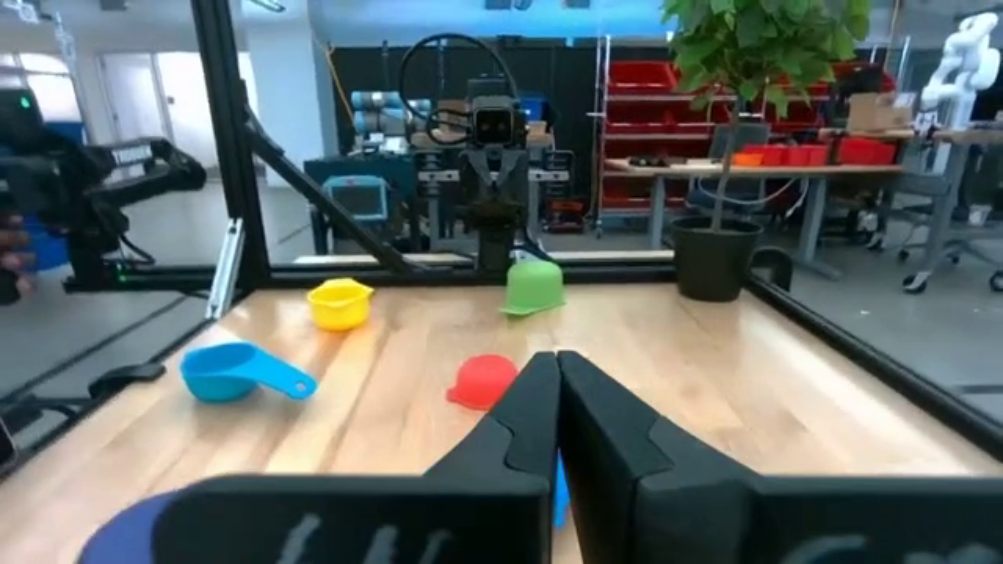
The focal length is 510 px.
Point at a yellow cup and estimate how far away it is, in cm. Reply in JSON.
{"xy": [339, 298], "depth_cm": 63.3}
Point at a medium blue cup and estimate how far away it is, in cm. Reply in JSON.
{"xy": [224, 368], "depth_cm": 46.9}
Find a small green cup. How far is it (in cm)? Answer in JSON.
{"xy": [535, 287], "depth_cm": 65.3}
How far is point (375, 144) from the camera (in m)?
2.831
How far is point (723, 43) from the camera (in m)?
0.551
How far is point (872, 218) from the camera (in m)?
3.838
